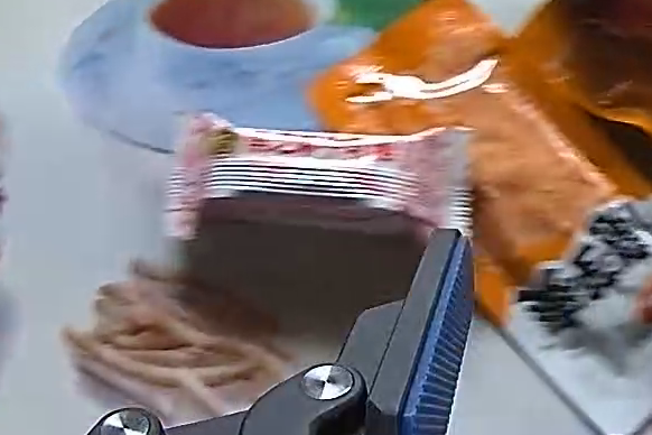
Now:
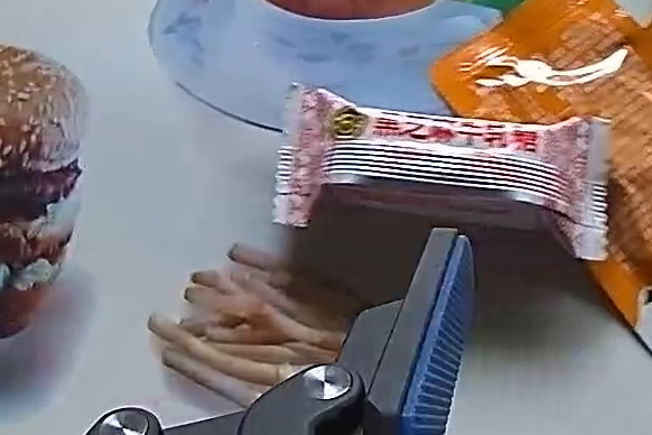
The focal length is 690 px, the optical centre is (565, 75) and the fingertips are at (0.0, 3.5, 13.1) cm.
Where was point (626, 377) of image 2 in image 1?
[497, 376]
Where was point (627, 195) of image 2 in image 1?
[492, 199]
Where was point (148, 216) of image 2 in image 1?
[61, 237]
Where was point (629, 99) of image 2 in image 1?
[494, 107]
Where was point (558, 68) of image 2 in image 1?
[426, 82]
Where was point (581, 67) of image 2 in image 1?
[448, 80]
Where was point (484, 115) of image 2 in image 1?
[355, 130]
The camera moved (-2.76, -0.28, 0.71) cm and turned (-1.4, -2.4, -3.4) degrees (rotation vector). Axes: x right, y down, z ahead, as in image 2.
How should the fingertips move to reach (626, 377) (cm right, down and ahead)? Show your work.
Match in image 1: (497, 376)
Lens distortion: too large to triangulate
Depth ≈ 14.7 cm
Right of the camera ≈ 1.4 cm
Down from the camera ≈ 6.9 cm
Offset = (right, down, depth) − fingertips = (1.4, 6.9, 14.7) − (0.0, 3.5, 13.1) = (1.4, 3.4, 1.6) cm
If I closed now, would that point be between the fingertips? no
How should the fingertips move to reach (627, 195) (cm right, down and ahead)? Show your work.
Match in image 1: (492, 199)
Lens distortion: small
Corrected for the turn = (492, 199) rotated by (1.4, 2.4, 3.4) degrees = (515, 178)
Disparity in x = 515 − 627 = -112 px
Pixels from centre = 515 − 565 = -50 px
Depth = (focal length × move right − pixels from centre × move ahead) / disparity = (690 × (-2.76) − (-50) × 0.71) / (-112) = (-1904.4 − (-35.5)) / (-112) = -1868.9 / (-112) = 16.7 cm
Right of the camera = (x − centre x) × depth / focal length = (627 − 565) × 16.7 / 690 = 1.5 cm
Down from the camera = (y − centre y) × depth / focal length = (195 − 75) × 16.7 / 690 = 2.9 cm
Offset = (right, down, depth) − fingertips = (1.5, 2.9, 16.7) − (0.0, 3.5, 13.1) = (1.5, -0.6, 3.6) cm
If I closed now, would that point be between the fingertips? no
